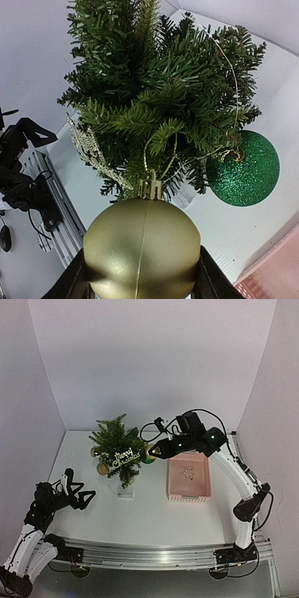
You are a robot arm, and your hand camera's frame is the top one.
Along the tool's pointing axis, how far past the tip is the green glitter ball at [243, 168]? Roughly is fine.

8 cm.

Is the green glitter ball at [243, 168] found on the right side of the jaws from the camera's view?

Yep.

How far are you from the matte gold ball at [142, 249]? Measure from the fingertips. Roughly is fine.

3 cm.

